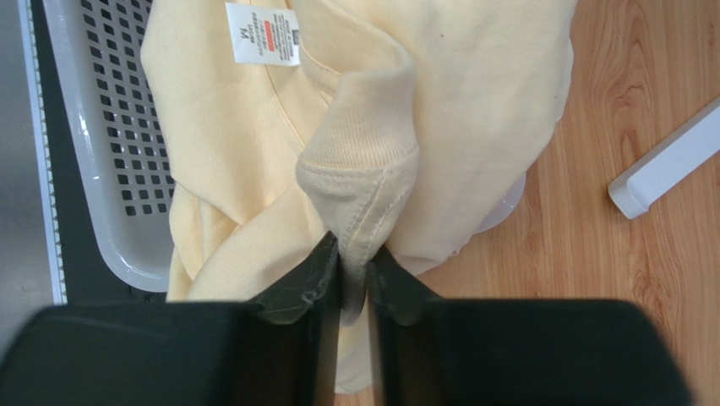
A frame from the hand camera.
The basket at column 95, row 27 is at a depth of 23.5cm.
Depth-wise, along the approach, the small white label at column 264, row 27 lies in front of the fingers by 7.0cm.
Laterally, the small white label at column 264, row 27 lies away from the gripper tips by 3.8cm to the left.
I need to move sideways to line up with the basket at column 95, row 27, and the move is 16.9cm to the left.
